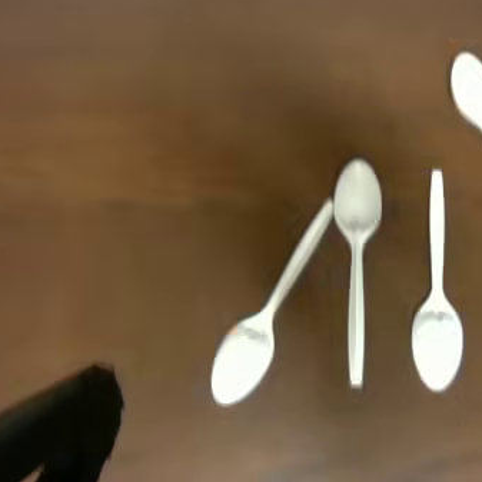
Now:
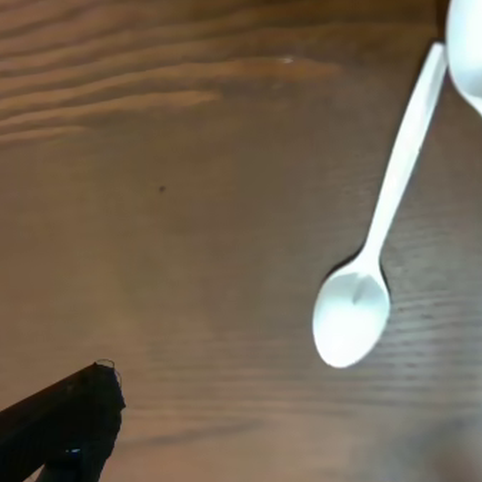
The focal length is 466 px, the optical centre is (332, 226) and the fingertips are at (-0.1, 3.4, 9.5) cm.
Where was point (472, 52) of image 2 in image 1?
[347, 205]
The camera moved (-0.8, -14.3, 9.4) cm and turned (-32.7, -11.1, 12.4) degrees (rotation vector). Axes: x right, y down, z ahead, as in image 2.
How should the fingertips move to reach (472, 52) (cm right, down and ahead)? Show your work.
Same point in image 1: (347, 205)
Lens distortion: small
Without the rotation = (347, 205) rotated by (32.7, 11.1, -12.4) degrees = (414, -123)
Parallax in y = -123 − 52 = -175 px
Pixels from centre = -123 − 226 = -349 px
Depth = (focal length × move down − pixels from centre × move ahead) ÷ parallax = (466 × (-14.3) − (-349) × 9.4) ÷ (-175) = (-6663.8 − (-3280.6)) ÷ (-175) = -3383.2 ÷ (-175) = 19.3 cm
Right of the camera = (x − centre x) × depth ÷ focal length = (472 − 332) × 19.3 ÷ 466 = 5.8 cm
Down from the camera = (y − centre y) × depth ÷ focal length = (52 − 226) × 19.3 ÷ 466 = -7.2 cm
Offset = (right, down, depth) − fingertips = (5.8, -7.2, 19.3) − (-0.1, 3.4, 9.5) = (5.9, -10.6, 9.8) cm
Between the fingers? no
